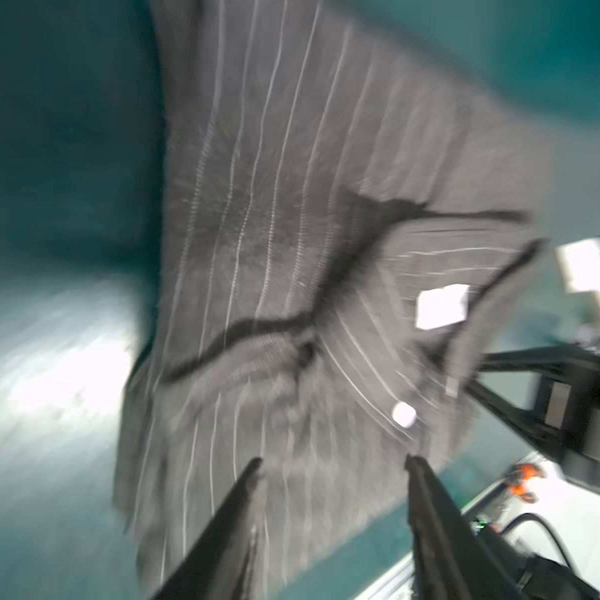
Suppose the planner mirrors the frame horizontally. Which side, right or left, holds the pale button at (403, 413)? left
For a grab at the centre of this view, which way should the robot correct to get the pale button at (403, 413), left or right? right
